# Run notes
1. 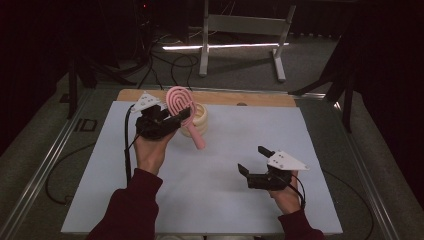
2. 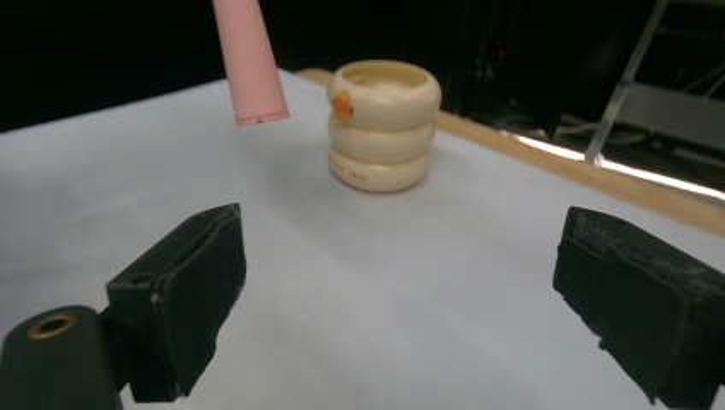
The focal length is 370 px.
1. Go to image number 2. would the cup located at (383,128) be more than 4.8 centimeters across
yes
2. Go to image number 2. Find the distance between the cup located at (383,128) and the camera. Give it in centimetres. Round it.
31 centimeters
